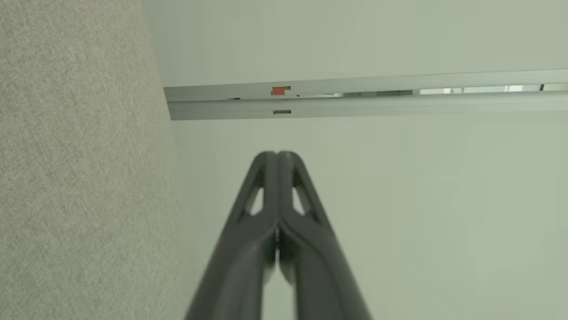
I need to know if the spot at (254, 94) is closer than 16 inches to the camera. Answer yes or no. No.
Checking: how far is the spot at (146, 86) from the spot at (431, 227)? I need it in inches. 30.4 inches.
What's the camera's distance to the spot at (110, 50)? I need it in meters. 0.293 meters.
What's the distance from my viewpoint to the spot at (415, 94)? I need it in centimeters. 77.1 centimeters.
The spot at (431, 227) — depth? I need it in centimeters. 93.7 centimeters.
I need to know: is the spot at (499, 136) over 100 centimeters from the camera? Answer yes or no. No.
